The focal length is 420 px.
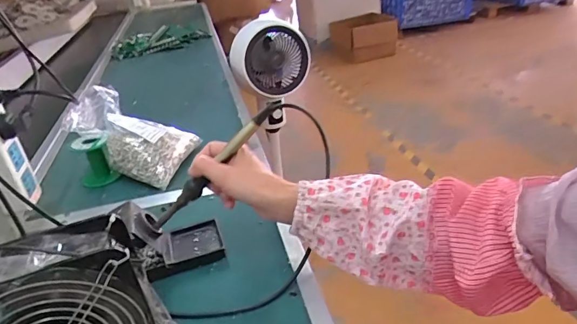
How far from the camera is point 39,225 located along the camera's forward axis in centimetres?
61.0

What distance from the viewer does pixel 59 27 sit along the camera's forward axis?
143.8cm

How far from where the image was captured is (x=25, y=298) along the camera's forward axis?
0.997 ft

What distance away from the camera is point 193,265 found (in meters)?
0.49

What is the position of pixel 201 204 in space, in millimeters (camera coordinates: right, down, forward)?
(-117, 57, 564)

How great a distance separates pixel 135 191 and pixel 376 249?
1.356ft

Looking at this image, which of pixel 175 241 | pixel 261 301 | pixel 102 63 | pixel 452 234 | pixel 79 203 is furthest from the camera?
pixel 102 63

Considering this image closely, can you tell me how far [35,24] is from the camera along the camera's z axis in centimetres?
137.3

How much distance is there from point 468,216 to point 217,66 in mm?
962

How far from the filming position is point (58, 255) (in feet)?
1.01

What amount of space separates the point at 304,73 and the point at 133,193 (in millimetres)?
832

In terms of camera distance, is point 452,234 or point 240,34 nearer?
point 452,234

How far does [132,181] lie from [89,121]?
0.411ft

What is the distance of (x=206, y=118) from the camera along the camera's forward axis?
3.938 feet

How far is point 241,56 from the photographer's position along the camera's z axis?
125.1 centimetres

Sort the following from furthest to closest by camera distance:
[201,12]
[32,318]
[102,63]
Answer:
[201,12], [102,63], [32,318]

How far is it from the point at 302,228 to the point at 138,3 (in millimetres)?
2081

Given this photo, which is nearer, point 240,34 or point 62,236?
point 62,236

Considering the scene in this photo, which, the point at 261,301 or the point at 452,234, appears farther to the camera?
the point at 261,301

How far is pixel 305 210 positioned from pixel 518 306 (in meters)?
0.21

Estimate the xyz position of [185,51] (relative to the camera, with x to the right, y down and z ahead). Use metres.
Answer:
(-0.357, -0.381, 1.437)

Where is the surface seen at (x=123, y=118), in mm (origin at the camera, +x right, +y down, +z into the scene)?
(-272, -72, 688)

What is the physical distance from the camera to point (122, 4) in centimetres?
211.3
